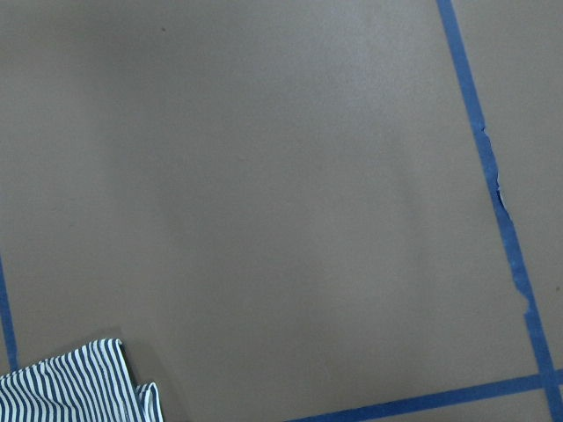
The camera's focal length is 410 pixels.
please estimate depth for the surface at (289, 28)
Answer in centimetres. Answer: 32 cm
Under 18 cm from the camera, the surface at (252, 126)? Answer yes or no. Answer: no
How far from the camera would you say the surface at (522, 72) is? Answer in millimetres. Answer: 291 mm
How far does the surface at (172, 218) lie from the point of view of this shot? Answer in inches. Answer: 13 in
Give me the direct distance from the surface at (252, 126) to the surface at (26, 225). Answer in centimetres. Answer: 21 cm
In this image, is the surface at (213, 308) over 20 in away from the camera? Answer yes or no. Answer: no
